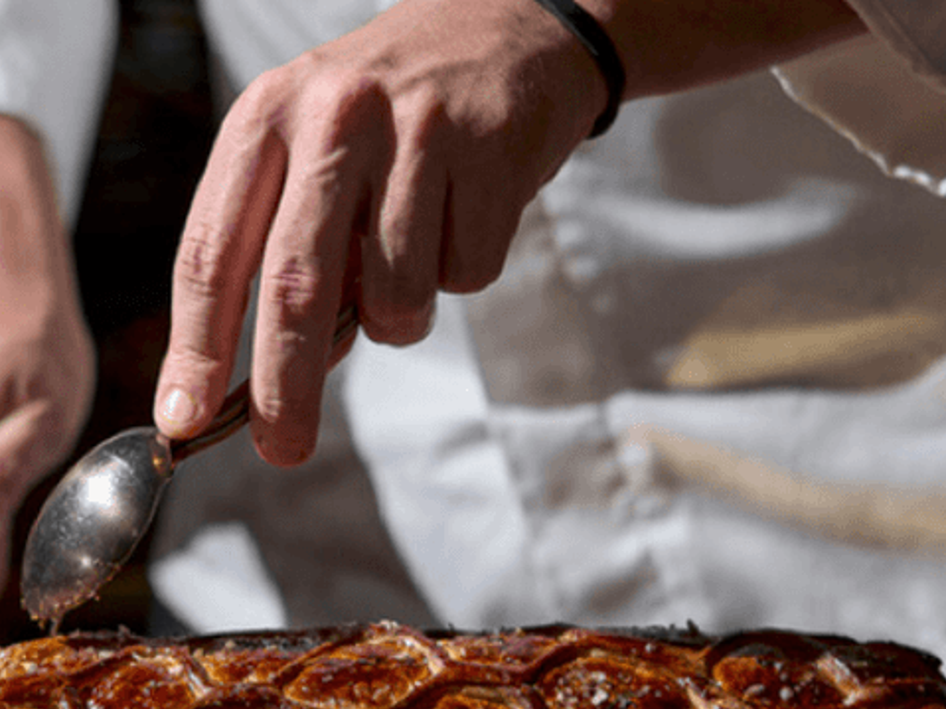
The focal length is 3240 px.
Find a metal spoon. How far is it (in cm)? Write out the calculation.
Position in the image: (117, 502)
Edge pixels: (24, 591), (352, 305)
Span in pixels = √((352 − 24)² + (591 − 305)²) = 435 px
Physical span ≈ 11.1 cm
Distance from the camera = focal length × physical span ÷ span in pixels = 3240 × 11.1 ÷ 435 = 82.7 cm
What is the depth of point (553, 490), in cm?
104.6
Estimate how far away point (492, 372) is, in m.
1.05
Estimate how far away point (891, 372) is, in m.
1.02
